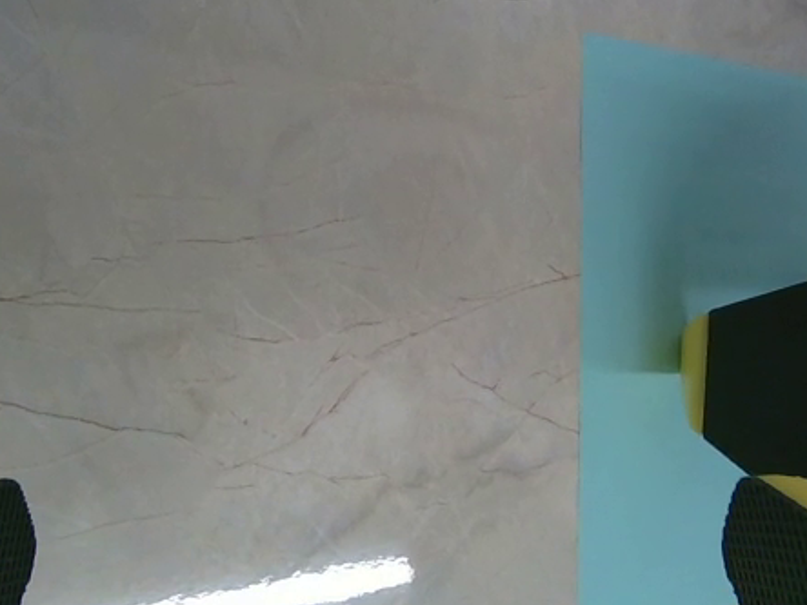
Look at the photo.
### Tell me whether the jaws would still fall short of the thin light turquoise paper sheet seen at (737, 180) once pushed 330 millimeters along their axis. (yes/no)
no

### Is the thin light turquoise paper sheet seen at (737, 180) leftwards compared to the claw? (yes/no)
no

